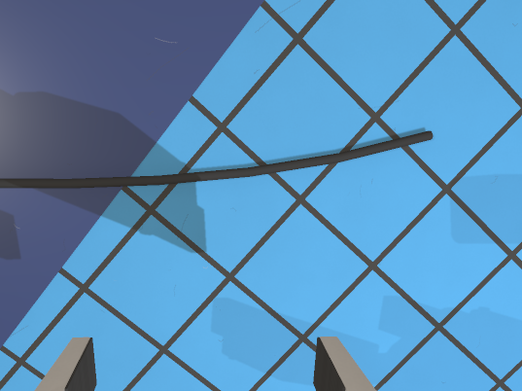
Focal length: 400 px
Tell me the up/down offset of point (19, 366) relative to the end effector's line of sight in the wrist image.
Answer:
down: 5 cm
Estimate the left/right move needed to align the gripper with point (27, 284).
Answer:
left: 9 cm
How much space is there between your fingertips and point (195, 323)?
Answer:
~7 cm
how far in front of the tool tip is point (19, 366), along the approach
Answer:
~6 cm
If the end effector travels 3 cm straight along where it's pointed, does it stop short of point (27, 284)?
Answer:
yes
